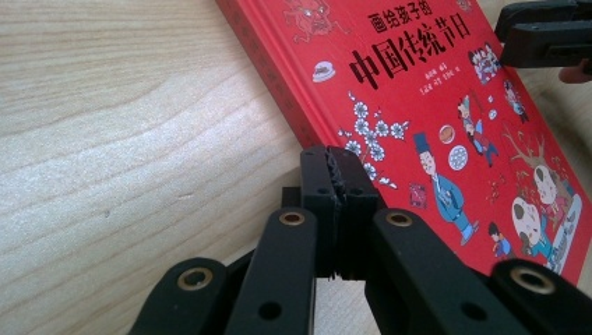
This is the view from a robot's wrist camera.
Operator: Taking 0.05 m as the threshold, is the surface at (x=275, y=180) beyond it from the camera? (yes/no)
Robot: yes
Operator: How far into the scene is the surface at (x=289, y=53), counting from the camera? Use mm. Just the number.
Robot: 99
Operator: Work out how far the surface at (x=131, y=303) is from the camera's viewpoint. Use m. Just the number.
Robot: 0.075
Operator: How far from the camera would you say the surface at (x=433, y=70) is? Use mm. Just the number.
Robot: 145
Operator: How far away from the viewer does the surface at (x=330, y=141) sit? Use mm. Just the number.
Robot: 98
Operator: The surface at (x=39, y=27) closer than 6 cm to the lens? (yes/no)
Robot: no
